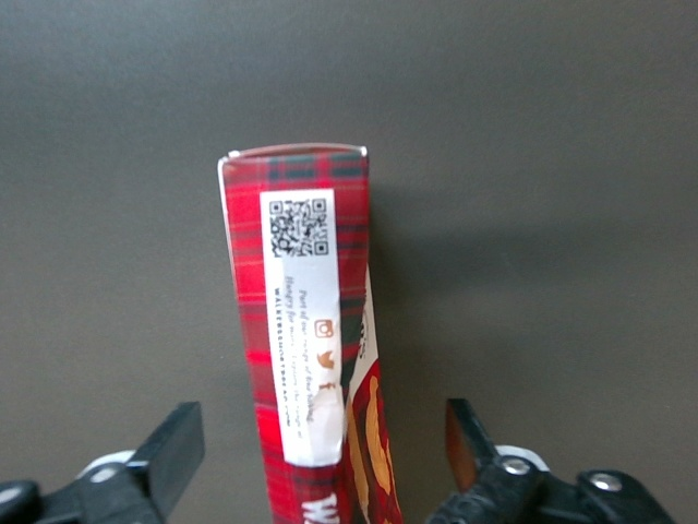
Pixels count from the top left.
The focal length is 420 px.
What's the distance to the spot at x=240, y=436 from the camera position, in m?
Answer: 0.228 metres
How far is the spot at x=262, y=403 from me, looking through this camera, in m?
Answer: 0.112 metres
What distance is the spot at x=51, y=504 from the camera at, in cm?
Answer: 10.0 centimetres
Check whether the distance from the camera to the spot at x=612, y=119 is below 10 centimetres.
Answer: No
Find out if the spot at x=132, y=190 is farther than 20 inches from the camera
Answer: No
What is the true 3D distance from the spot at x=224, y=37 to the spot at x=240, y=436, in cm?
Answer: 20.7 centimetres
